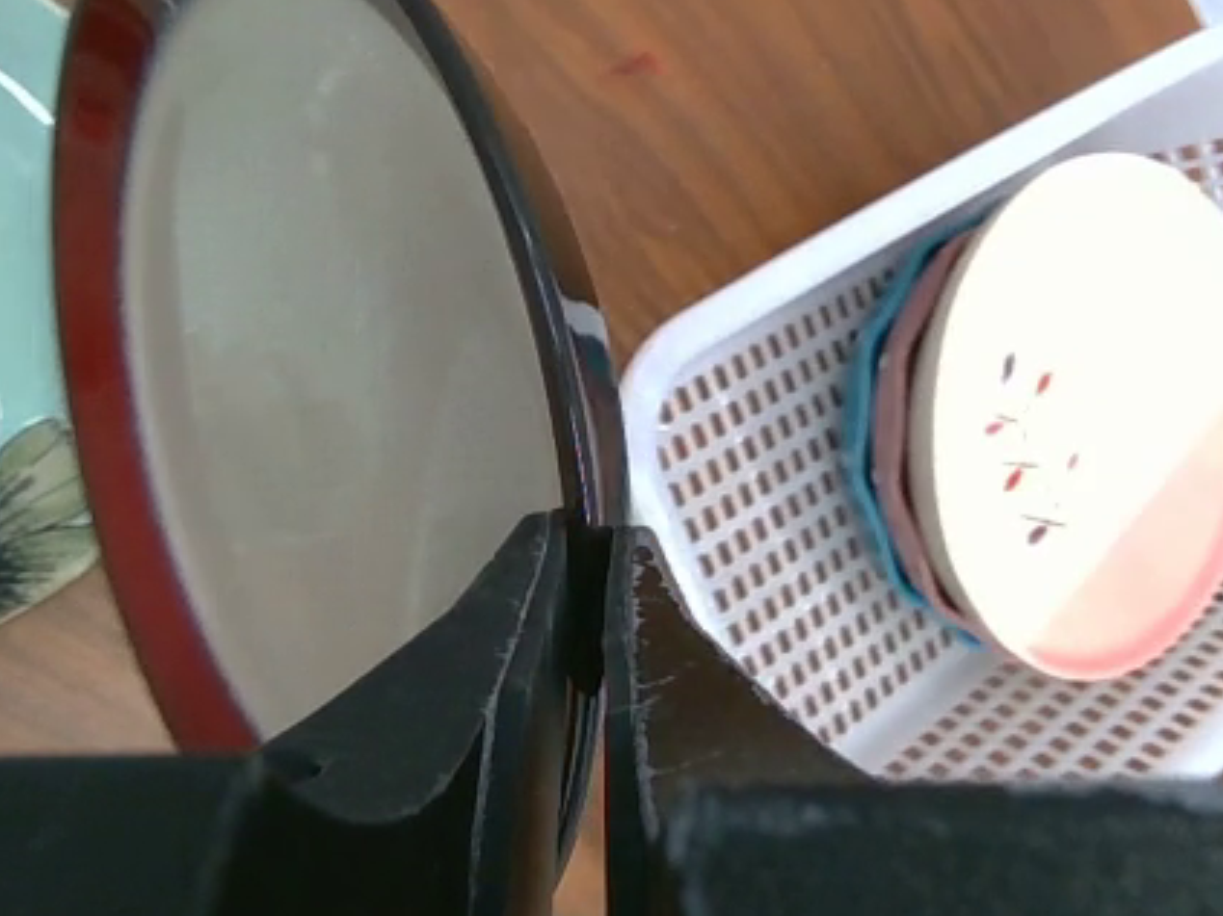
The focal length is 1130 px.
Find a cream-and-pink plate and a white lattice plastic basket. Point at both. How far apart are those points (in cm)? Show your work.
Cream-and-pink plate: at (1091, 365), depth ≈ 44.4 cm
White lattice plastic basket: at (732, 388), depth ≈ 44.4 cm
Difference in the image plane ≈ 14.2 cm
Depth difference = 44.4 - 44.4 = 0.0 cm
Total distance = sqrt(difference in the image plane^2 + depth difference^2) = sqrt(14.2^2 + 0.0^2) = 14.2 cm
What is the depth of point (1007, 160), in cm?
37.9
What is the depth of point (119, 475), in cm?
24.7
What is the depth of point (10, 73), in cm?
31.0
